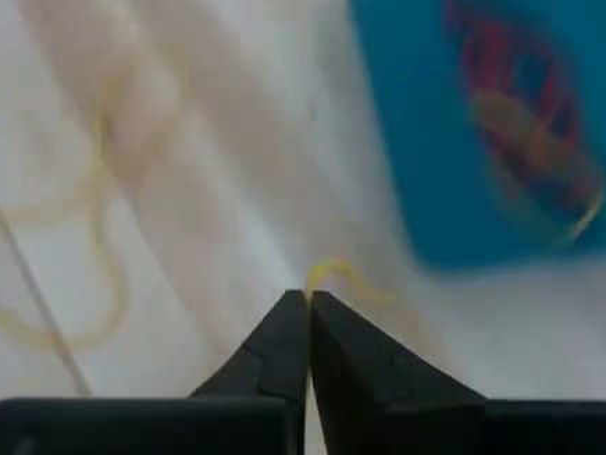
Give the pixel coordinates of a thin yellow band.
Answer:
(328, 267)

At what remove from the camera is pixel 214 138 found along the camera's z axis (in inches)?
7.83

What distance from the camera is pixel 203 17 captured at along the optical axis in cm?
21.7

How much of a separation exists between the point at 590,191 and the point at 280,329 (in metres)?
0.207

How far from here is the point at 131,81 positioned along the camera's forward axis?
0.648 feet

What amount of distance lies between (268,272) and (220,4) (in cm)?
13.7

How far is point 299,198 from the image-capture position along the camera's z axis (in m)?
0.200

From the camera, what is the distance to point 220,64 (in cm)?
21.2

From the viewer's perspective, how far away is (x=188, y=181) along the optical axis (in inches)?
7.47

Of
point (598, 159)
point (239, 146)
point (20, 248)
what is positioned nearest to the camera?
point (20, 248)

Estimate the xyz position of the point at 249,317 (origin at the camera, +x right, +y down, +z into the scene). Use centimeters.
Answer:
(-2.2, 3.6, 17.9)

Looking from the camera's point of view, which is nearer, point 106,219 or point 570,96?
point 106,219

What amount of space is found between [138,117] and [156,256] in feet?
0.209

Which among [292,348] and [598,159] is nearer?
[292,348]

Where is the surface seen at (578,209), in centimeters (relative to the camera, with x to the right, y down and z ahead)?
(13.0, -0.9, 22.6)

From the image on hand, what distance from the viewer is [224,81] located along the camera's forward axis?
20.9 cm

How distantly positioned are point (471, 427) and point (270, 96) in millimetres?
192

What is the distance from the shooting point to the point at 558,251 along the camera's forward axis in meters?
0.217
